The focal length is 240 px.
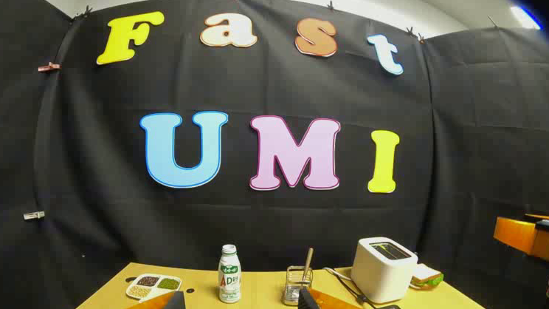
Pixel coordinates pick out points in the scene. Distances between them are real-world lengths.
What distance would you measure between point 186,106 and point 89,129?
41.7cm

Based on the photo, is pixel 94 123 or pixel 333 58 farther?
pixel 333 58

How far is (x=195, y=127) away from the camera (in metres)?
0.83

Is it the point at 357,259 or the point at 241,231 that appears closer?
the point at 357,259

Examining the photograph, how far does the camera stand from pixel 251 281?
688mm

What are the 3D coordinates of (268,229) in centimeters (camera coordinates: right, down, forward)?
(-1.6, 31.6, 83.9)

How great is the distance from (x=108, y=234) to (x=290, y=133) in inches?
33.35

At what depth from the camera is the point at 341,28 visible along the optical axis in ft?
3.07

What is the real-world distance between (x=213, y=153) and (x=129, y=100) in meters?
0.43

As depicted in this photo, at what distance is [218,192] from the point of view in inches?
32.77

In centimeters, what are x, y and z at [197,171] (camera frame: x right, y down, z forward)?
(-28.1, 6.9, 82.6)

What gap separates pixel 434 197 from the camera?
3.108 ft

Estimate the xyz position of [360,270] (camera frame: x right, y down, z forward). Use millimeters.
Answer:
(291, 403, 633)

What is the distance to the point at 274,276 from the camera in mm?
731

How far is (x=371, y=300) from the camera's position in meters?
0.51

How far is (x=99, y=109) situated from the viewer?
0.76 metres

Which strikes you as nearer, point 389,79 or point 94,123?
point 94,123

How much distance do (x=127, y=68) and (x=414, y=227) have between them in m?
1.52

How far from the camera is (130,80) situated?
2.609ft

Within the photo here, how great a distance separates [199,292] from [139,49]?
1103 millimetres

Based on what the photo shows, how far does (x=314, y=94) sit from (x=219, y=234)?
707 millimetres
